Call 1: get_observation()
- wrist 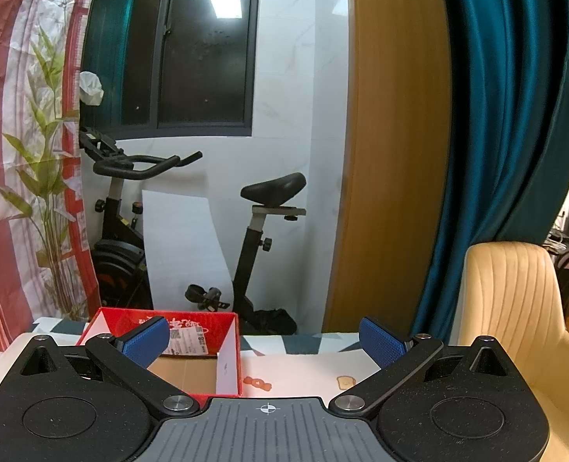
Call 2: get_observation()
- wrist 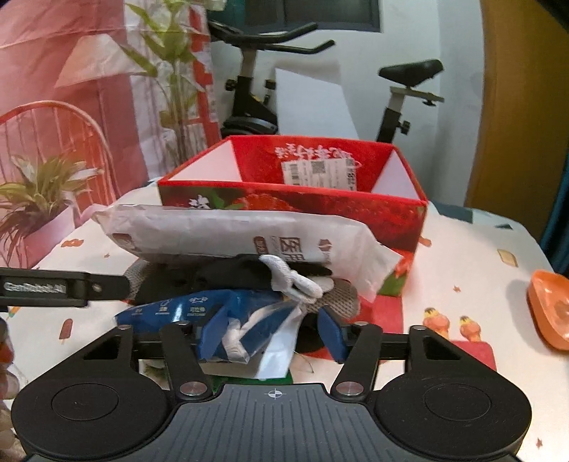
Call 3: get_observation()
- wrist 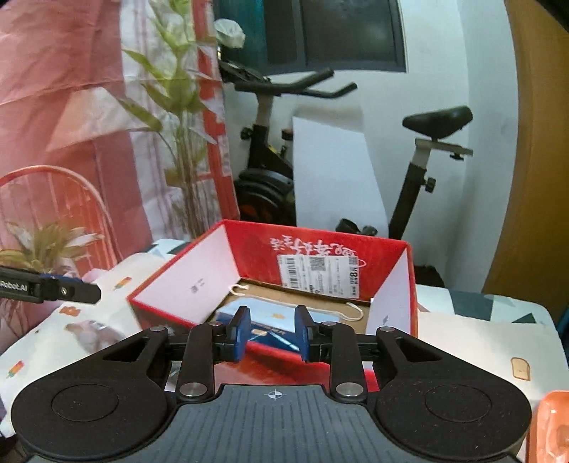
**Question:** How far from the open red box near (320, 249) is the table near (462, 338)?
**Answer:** roughly 0.280 m

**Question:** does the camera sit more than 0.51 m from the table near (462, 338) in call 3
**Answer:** no

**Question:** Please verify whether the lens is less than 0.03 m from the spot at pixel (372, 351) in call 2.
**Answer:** no

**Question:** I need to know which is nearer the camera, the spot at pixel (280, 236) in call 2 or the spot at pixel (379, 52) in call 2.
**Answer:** the spot at pixel (280, 236) in call 2

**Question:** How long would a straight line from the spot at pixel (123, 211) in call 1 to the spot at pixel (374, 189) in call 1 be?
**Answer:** roughly 0.971 m

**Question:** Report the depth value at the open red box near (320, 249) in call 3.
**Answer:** roughly 0.404 m

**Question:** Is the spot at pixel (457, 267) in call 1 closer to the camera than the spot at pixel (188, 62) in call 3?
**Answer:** no

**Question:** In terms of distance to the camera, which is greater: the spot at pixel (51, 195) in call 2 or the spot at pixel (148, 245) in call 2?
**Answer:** the spot at pixel (51, 195) in call 2

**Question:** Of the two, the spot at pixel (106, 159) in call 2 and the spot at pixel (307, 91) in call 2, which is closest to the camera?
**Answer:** the spot at pixel (106, 159) in call 2

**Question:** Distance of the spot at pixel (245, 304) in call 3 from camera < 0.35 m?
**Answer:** no

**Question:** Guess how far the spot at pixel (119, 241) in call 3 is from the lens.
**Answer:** roughly 0.605 m

